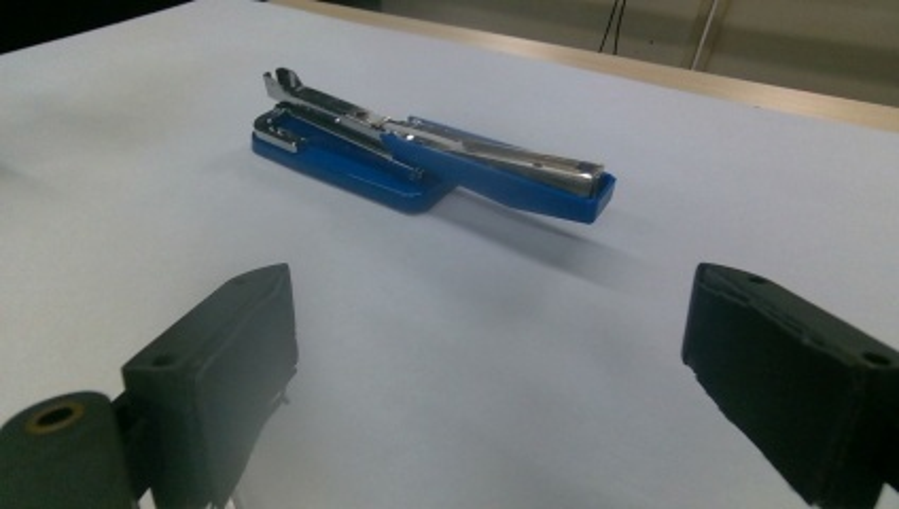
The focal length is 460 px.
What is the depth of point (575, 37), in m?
1.35
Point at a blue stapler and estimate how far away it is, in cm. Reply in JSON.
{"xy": [397, 162], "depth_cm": 23.6}
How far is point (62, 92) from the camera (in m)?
0.36
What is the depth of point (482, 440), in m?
0.15
